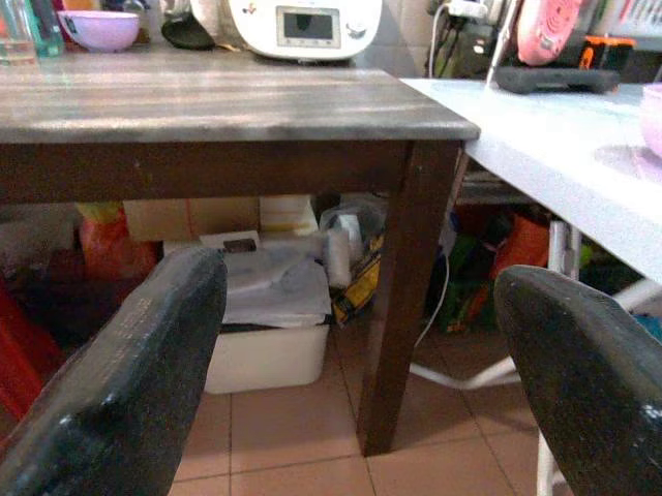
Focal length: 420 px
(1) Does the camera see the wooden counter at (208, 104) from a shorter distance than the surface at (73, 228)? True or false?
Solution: true
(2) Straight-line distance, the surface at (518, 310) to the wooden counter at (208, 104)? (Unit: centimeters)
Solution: 46.9 centimeters
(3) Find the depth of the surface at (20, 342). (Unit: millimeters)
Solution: 719 millimeters
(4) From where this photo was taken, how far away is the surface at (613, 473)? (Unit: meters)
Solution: 0.064 meters
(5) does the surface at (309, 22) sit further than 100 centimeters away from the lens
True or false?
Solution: false
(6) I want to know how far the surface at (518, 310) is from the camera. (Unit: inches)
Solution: 3.6 inches
